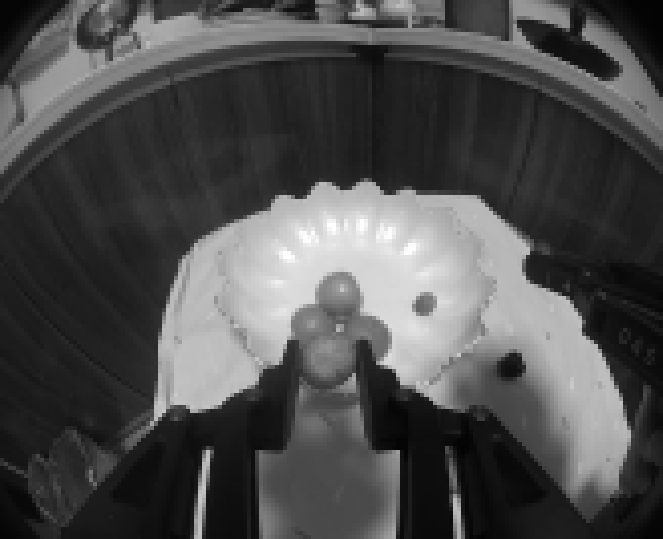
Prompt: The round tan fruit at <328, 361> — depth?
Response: 4.1 inches

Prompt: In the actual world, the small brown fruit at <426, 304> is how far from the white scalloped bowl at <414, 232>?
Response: 4.4 inches

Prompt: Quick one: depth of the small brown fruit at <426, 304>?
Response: 10.0 inches

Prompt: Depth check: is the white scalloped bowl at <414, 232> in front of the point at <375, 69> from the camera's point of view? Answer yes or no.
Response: yes

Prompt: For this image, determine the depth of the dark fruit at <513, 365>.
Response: 7.8 inches

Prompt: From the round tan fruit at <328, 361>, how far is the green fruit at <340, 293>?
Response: 5.3 inches

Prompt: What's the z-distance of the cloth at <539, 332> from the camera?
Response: 9.1 inches

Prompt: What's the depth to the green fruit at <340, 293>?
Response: 9.3 inches

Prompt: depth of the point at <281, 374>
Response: 3.4 inches

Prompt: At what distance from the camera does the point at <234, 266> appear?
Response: 10.1 inches

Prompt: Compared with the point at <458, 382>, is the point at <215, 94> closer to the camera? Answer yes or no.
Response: no

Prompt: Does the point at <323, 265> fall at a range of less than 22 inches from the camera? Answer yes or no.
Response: yes

